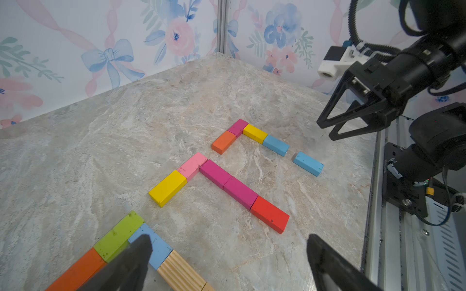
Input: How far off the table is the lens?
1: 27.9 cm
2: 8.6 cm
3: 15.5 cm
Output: 1
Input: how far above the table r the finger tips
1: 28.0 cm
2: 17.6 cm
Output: 2
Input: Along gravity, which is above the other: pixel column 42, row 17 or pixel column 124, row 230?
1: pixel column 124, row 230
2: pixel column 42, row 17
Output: 2
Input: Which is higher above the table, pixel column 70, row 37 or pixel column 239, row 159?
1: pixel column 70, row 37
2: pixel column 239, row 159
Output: 1
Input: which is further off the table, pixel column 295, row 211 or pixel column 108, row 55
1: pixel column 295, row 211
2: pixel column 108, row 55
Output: 2
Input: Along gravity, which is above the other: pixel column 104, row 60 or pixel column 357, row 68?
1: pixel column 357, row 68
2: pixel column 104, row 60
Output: 1
